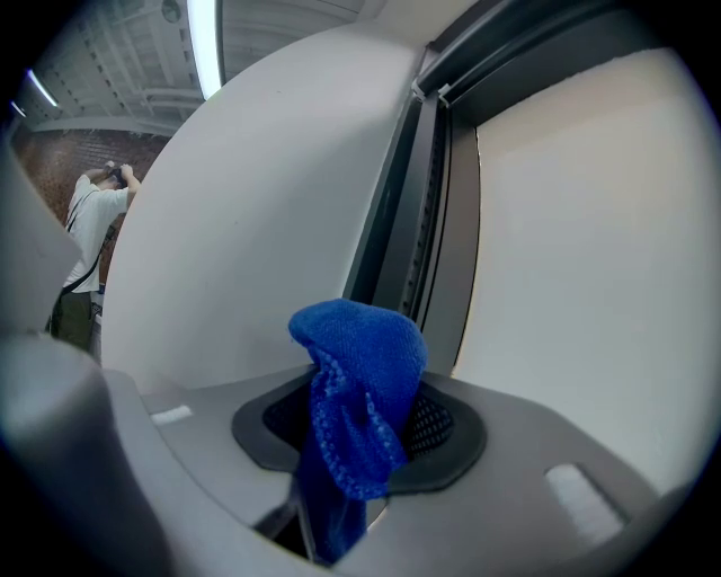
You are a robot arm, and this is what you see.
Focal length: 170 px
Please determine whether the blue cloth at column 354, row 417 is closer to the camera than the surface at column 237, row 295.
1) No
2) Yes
2)
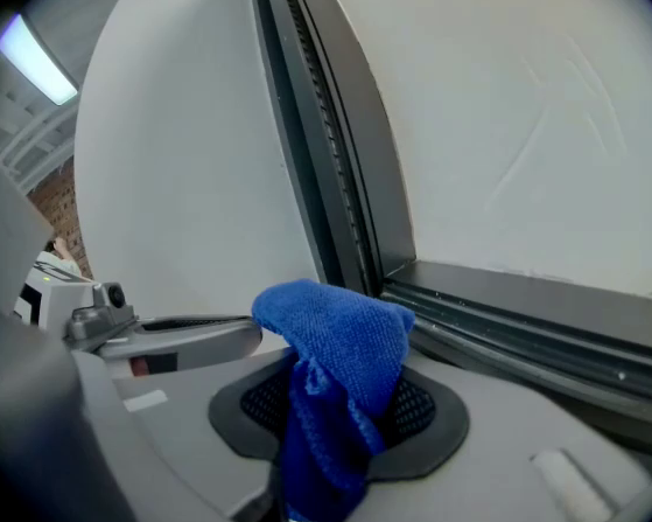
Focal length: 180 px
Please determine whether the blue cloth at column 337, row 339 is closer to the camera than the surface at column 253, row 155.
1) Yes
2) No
1)
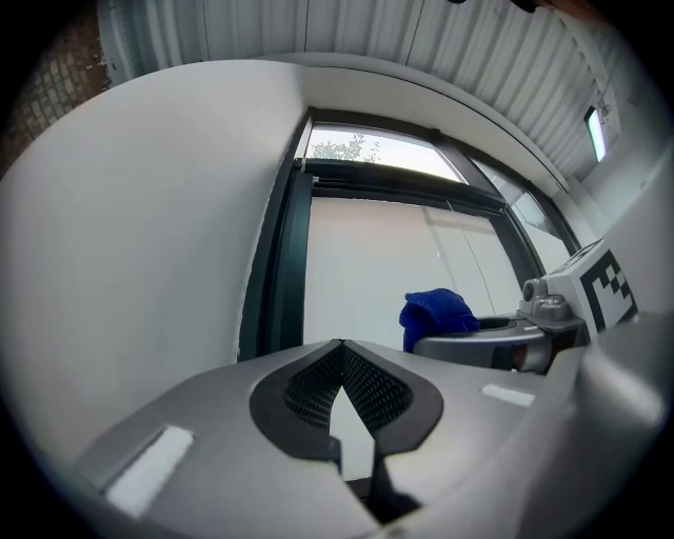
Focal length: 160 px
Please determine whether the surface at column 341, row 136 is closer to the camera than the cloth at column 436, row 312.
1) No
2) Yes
1)
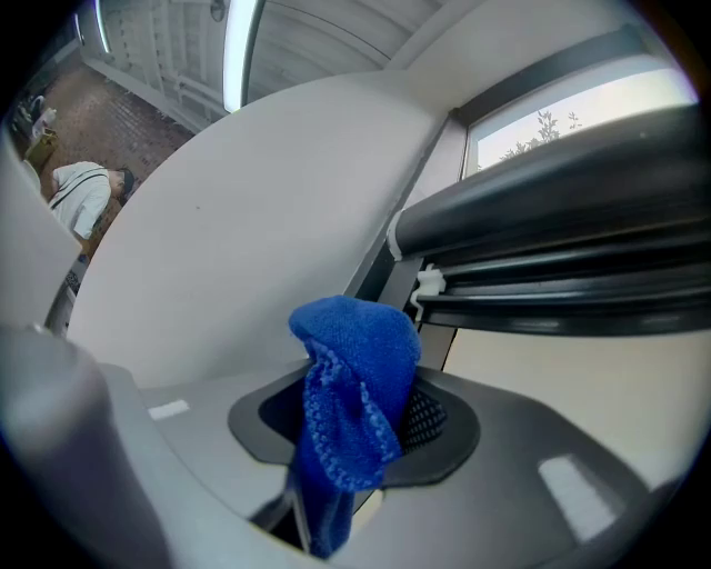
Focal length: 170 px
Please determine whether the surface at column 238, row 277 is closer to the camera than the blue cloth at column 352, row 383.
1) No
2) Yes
1)
